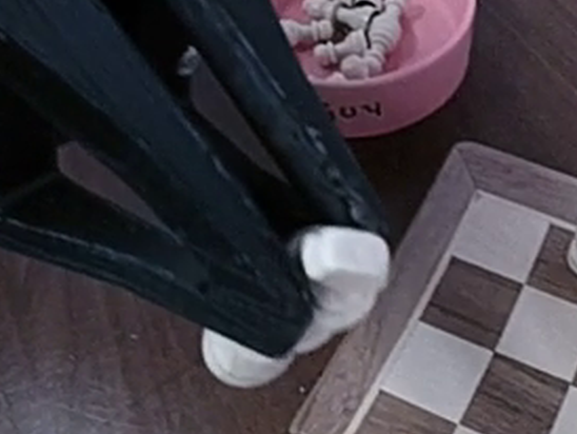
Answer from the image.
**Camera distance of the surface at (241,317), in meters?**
0.106

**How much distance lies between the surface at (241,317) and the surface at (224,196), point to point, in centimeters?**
1.9

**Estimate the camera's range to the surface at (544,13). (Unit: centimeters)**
37.0

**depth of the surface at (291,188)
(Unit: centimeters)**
12.0

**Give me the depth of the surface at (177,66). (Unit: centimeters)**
14.3

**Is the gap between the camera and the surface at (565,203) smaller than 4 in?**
nope

